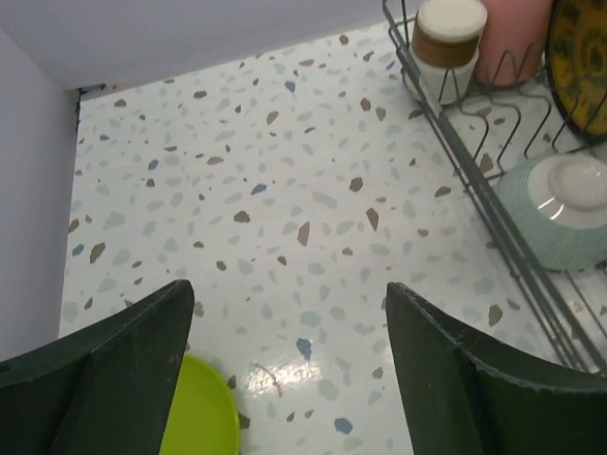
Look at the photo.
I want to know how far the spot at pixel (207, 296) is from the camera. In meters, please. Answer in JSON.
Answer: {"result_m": 0.416}
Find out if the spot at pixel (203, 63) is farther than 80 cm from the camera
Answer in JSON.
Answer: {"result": false}
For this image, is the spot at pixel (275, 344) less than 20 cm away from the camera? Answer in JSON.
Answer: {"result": false}
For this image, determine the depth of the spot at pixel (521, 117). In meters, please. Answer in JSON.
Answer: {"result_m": 0.444}
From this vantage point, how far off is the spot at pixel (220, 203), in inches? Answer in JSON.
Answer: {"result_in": 18.1}
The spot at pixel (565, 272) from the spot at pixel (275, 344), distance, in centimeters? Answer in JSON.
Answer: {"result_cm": 27.9}
